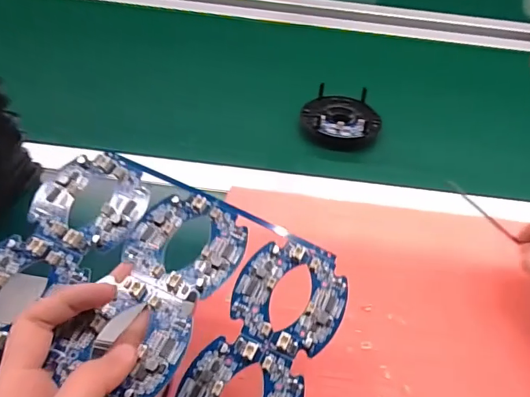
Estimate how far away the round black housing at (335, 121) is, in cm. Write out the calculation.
Endpoints: (299, 120), (381, 120)
Real size ≈ 10.7 cm
Size in pixels = 381 - 299 = 82 px
Focal length ≈ 430 px
Distance = focal length · real size / size in pixels = 430 · 10.7 / 82 = 56.1 cm
